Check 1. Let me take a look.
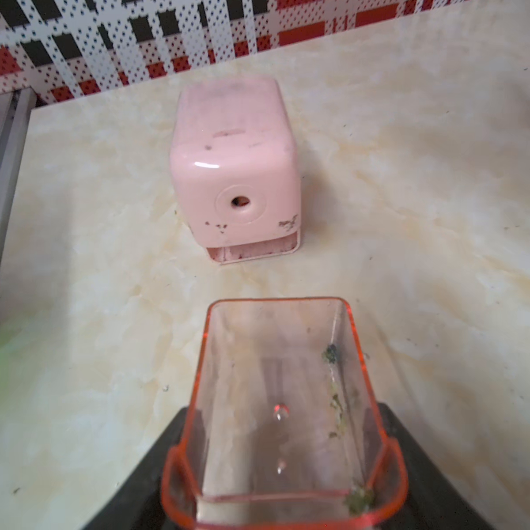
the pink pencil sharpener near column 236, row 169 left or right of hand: left
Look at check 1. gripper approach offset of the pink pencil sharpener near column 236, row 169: 5.8 cm
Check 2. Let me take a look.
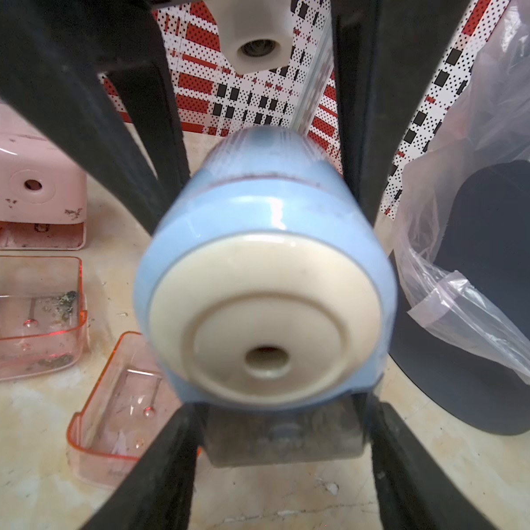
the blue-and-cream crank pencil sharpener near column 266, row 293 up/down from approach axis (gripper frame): 6.0 cm up
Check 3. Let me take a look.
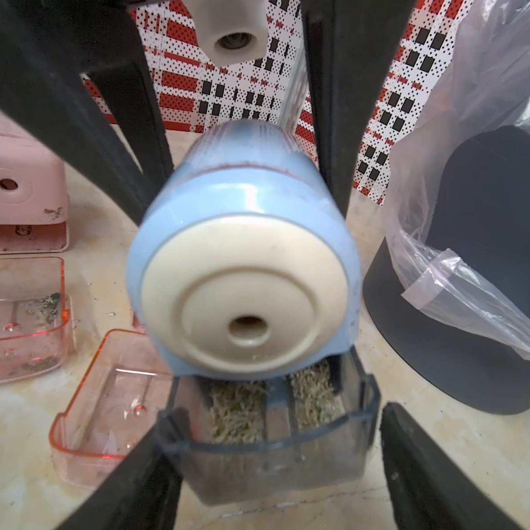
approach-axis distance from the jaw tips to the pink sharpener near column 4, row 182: 11.7 cm
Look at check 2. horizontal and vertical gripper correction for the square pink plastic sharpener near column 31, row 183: 15.8 cm left, then 4.6 cm up
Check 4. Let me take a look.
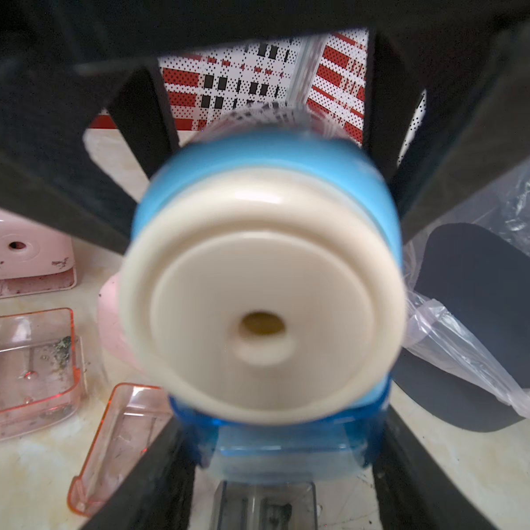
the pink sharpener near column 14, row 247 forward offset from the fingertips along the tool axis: 10.9 cm
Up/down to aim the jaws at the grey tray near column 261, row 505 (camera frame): down
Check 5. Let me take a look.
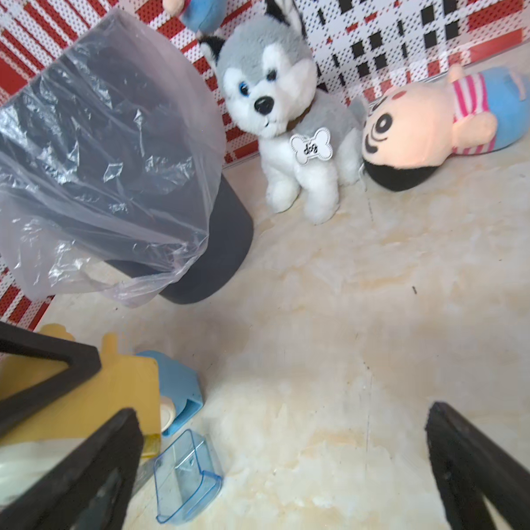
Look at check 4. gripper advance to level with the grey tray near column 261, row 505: 3.9 cm
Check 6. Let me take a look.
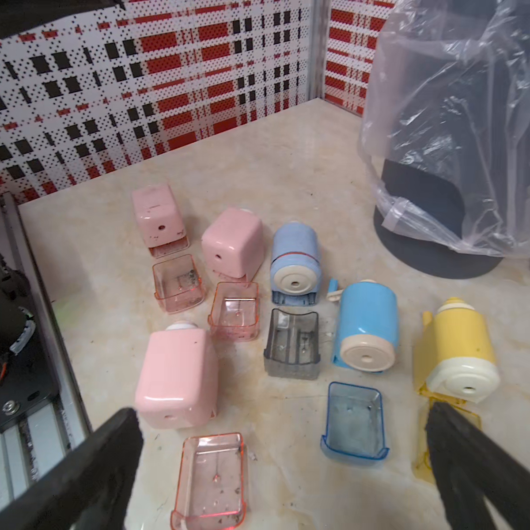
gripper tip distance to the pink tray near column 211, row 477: 22.2 cm
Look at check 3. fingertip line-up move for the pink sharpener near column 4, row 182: 17.0 cm left, then 4.7 cm up
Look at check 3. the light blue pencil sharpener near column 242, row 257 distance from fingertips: 6.4 cm
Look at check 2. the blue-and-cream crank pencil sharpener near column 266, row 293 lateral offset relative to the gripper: 0.3 cm left
